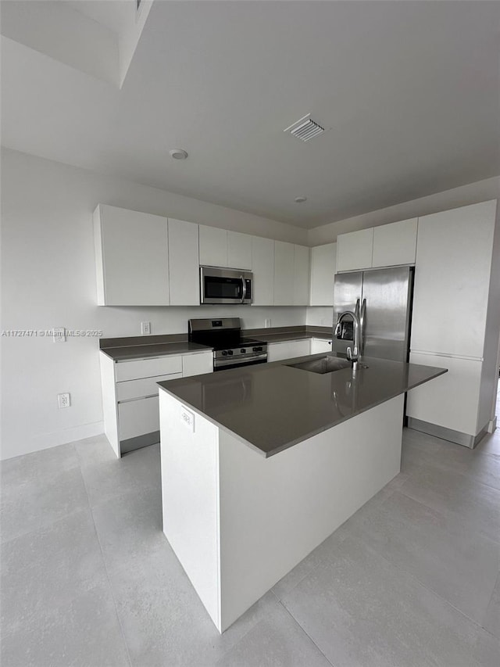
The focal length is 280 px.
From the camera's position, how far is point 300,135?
2.04 metres

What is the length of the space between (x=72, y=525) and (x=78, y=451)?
3.24 ft

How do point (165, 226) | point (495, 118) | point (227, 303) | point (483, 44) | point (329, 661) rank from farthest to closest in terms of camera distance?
point (227, 303) → point (165, 226) → point (495, 118) → point (483, 44) → point (329, 661)

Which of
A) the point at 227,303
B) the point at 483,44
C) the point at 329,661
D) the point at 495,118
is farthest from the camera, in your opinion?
the point at 227,303

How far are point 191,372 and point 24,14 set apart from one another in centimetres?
248

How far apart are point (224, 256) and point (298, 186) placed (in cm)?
110

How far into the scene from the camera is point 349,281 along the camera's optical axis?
3.45 meters

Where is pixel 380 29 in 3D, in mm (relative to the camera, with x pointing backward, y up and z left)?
(-1248, 1372, -591)

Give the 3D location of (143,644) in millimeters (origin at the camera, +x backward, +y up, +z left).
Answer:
(-1099, -1236, 424)

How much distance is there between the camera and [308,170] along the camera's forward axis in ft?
8.52

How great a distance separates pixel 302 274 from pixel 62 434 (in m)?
3.59

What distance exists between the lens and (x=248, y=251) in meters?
3.52

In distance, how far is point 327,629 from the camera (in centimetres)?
116

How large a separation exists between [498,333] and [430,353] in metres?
0.73

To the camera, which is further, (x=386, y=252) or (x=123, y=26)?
(x=386, y=252)

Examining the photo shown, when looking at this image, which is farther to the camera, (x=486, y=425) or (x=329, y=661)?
(x=486, y=425)

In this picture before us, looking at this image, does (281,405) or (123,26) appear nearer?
(281,405)

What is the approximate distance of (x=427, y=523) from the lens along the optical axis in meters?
1.73

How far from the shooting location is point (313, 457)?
4.75 feet

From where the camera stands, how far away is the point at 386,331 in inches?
123

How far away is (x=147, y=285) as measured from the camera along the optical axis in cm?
273

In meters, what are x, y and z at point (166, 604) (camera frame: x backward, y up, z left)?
(-1.25, -1.22, 0.38)

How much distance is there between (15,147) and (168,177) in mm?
1218
